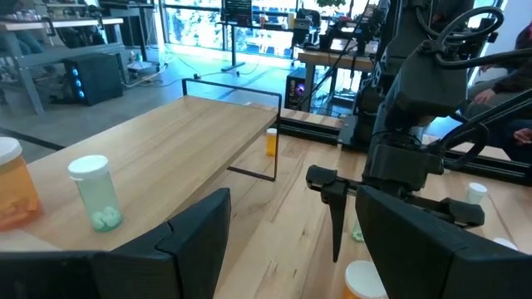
If the goal is to get the orange bottle near (21, 208) farther from the photo's vertical midline, should I tap its right or left side?
Right.

Turn this picture through a full turn: is the small bottle near (87, 167) then on the left or right of it?
Left.

